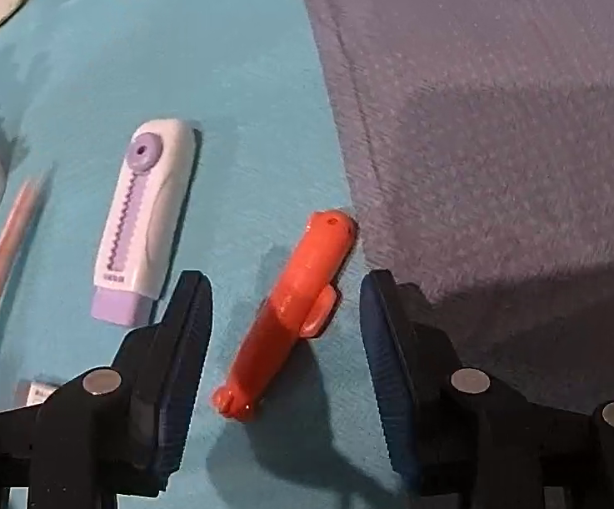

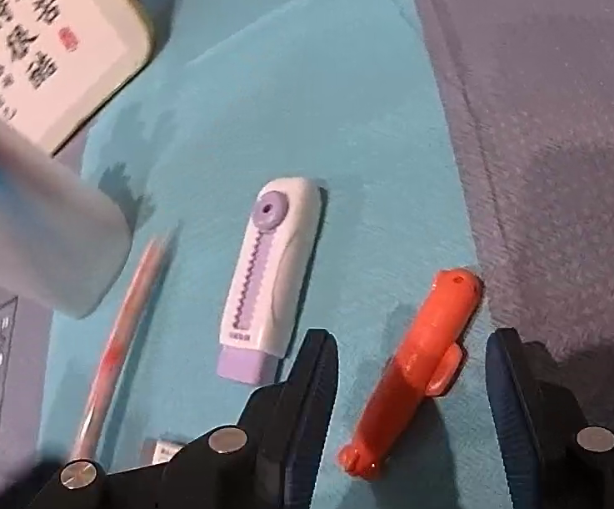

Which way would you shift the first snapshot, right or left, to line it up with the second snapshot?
Right.
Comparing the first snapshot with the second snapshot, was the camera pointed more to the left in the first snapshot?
No.
